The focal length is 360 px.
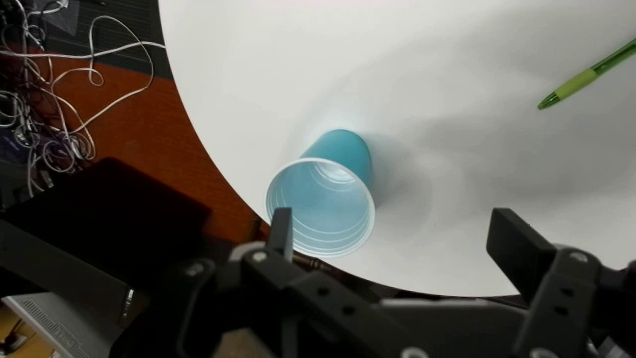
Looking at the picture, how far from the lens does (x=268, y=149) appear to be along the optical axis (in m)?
0.419

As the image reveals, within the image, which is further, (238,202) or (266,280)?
(238,202)

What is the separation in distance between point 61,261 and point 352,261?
1007 millimetres

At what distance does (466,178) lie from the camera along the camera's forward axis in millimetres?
382

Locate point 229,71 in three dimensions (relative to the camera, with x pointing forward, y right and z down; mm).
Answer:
(385, -97, -115)

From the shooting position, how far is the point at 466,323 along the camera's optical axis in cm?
8.9

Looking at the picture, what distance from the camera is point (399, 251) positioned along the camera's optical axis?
0.441m

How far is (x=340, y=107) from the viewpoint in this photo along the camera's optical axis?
0.378 meters

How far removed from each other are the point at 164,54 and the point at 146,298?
2.581 ft

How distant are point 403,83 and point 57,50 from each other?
1.380m

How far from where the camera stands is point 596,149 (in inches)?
13.41

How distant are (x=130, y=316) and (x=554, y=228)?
122.9 centimetres

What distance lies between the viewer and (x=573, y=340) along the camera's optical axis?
0.240 feet

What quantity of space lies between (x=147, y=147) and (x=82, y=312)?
0.621 m

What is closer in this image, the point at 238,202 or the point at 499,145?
the point at 499,145

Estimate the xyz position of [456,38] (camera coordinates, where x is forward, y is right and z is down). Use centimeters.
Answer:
(32.7, 12.1, -12.7)

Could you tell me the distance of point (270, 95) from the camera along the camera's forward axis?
1.274 feet

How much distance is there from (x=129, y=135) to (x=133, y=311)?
2.013ft

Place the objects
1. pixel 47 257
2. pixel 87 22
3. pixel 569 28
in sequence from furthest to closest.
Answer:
pixel 87 22 > pixel 47 257 > pixel 569 28

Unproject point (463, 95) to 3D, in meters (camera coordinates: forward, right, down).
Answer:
(0.347, 0.135, -0.080)

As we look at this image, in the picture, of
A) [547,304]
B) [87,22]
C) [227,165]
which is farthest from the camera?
[87,22]

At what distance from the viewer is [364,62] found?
353 millimetres

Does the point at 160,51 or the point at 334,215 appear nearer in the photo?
the point at 334,215
